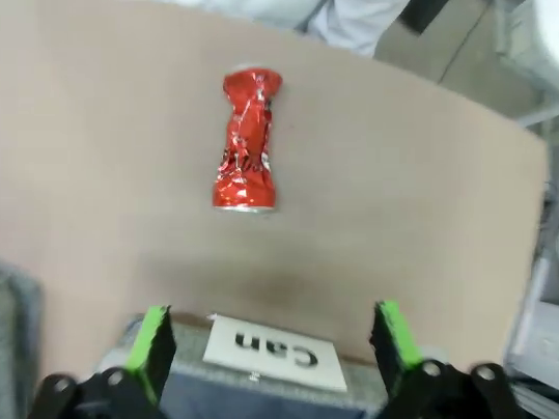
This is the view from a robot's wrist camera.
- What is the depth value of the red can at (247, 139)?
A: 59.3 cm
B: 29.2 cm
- B
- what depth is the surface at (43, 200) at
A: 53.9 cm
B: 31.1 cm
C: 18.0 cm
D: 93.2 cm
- B
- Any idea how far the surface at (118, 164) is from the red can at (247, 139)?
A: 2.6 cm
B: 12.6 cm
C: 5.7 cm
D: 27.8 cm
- B
